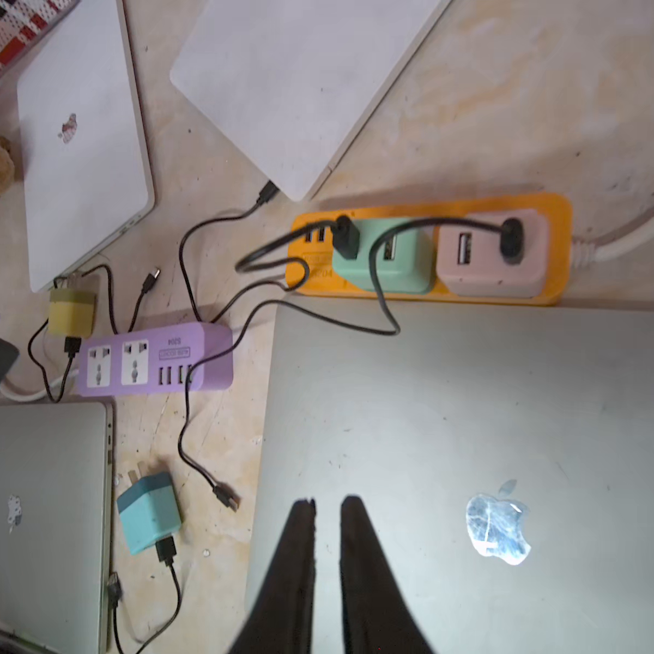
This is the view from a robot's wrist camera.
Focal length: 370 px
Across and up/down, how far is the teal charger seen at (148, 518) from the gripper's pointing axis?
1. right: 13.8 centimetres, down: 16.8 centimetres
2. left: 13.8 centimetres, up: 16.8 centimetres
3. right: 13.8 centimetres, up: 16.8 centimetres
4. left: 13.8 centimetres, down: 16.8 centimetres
4.
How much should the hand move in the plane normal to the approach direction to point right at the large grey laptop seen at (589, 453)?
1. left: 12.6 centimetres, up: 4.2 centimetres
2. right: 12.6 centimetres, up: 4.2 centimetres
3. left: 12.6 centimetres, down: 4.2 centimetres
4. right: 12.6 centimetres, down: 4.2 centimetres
4.
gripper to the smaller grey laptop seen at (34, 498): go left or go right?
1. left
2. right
1.
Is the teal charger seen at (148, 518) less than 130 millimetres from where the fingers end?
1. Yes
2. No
2.
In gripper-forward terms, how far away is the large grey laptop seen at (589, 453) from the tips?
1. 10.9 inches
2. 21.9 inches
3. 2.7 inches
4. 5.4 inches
3.
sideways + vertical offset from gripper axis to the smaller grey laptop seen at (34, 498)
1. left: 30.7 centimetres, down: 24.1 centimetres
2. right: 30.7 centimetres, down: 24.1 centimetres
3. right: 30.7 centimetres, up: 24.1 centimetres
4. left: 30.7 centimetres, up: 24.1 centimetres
1.
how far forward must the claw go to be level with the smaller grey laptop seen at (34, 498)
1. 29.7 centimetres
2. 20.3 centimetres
2.
